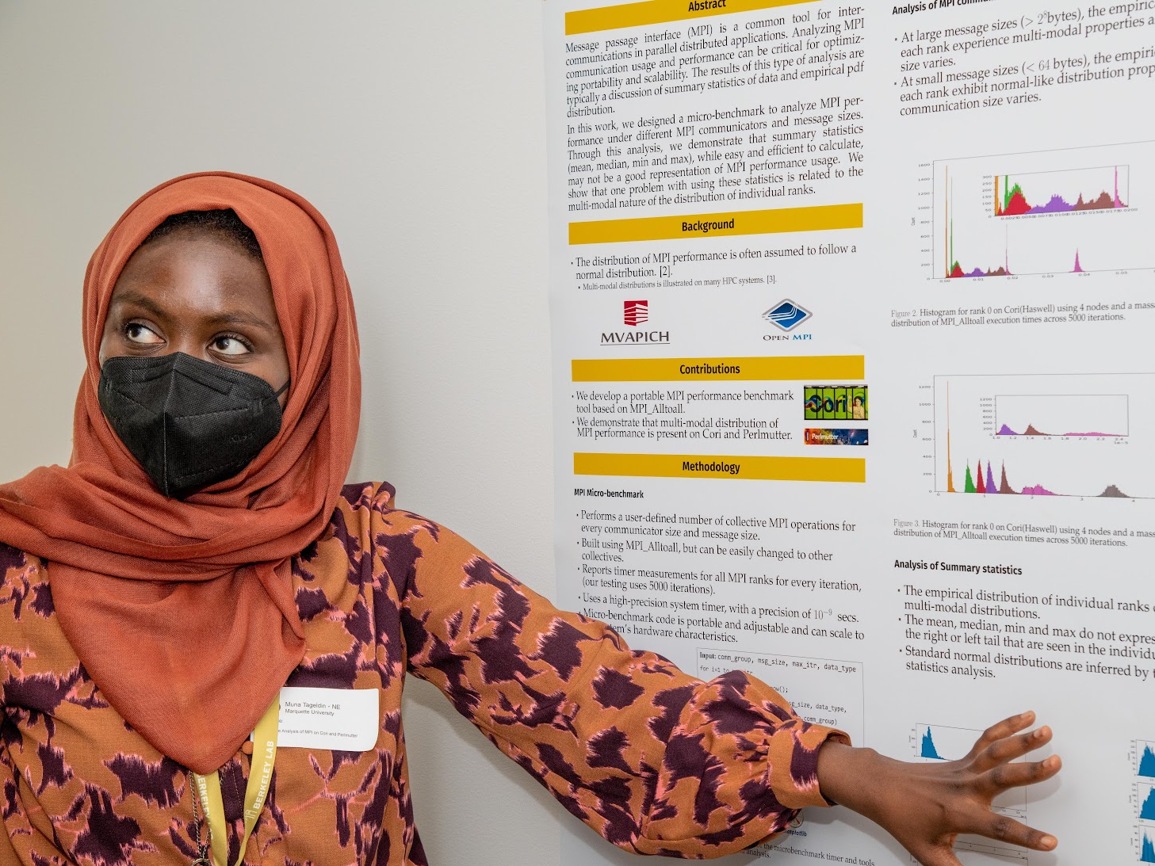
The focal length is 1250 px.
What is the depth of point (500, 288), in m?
1.104
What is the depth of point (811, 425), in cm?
98.4
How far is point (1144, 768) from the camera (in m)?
0.892
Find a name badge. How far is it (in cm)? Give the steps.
Position in the image: (327, 719)
Opposite edges: (278, 715), (376, 721)
Size in the image = sqrt((376 - 278)**2 + (721 - 715)**2) = 98 px
Physical size ~ 7.1 cm
Depth = focal length * physical size / size in the image = 1250 * 7.1 / 98 = 90.6 cm
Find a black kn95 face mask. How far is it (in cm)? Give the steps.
Position in the image: (188, 417)
Opposite edges: (97, 395), (273, 439)
Size in the image = sqrt((273 - 97)**2 + (439 - 395)**2) = 181 px
Physical size ~ 12.8 cm
Depth = focal length * physical size / size in the image = 1250 * 12.8 / 181 = 88.4 cm
